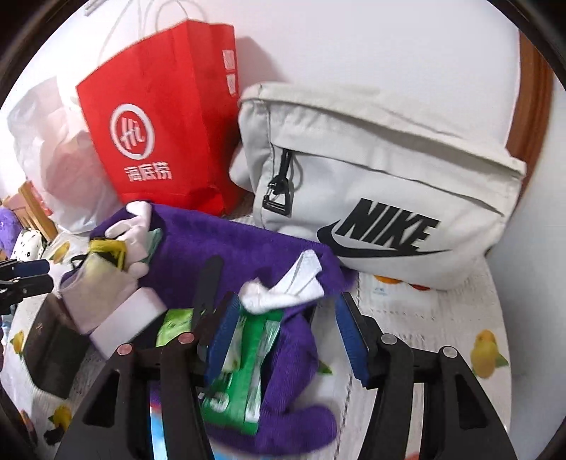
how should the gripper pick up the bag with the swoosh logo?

pinch a fold of its fabric

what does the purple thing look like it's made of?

It looks like soft fabric.

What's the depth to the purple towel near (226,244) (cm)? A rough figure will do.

26

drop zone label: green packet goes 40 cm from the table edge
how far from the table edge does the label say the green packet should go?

The label says 40 cm from the table edge.

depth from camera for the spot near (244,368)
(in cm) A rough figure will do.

16

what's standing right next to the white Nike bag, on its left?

A red bag with handles is standing to its left.

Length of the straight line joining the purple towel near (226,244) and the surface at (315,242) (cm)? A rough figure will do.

11

